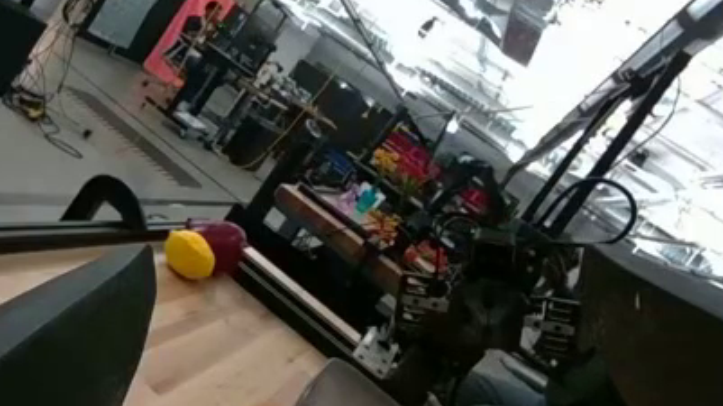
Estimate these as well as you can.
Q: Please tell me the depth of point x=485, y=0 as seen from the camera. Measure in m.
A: 5.32 m.
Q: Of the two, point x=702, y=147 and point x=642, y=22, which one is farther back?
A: Point x=702, y=147.
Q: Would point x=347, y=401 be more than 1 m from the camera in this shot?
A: No.
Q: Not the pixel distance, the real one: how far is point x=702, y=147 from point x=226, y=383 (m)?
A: 5.45 m.
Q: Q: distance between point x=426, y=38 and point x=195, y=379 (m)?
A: 5.32 m.
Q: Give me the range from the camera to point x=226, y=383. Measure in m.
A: 0.55 m.
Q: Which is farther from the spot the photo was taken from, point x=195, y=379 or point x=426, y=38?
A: Point x=426, y=38.
